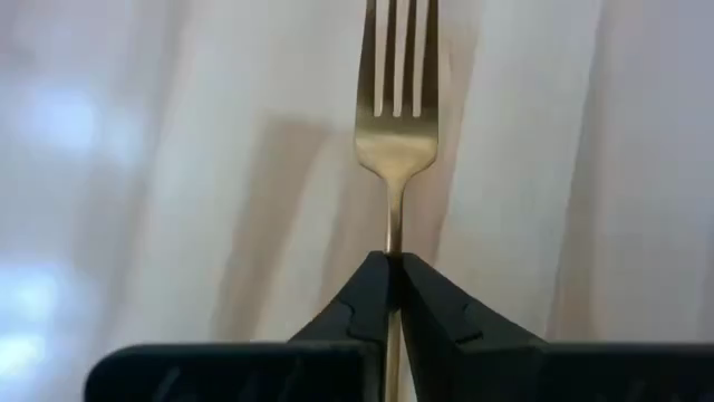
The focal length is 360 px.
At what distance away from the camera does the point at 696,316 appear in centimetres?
12.4

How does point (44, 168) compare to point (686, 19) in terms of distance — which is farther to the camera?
point (44, 168)

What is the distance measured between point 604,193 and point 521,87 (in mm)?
50

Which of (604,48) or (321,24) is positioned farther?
(321,24)

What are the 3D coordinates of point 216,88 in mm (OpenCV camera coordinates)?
(-65, -53, 164)

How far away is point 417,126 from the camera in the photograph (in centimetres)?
10.9

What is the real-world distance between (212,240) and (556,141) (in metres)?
0.147

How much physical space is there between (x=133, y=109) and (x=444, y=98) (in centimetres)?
14.5

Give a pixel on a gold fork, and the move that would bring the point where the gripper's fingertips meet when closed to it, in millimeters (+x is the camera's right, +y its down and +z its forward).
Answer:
(393,134), offset (0, -40, -1)

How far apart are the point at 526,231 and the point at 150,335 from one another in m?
0.166

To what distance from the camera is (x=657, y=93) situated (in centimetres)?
13.1

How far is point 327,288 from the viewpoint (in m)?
0.148

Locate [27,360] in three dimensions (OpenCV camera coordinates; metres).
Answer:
(-0.158, 0.074, 0.170)

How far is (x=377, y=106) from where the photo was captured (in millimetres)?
112

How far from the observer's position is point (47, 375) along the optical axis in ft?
0.550

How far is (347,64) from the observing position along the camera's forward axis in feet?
0.505

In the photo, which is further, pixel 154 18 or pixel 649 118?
pixel 154 18

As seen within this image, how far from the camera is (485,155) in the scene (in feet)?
0.462
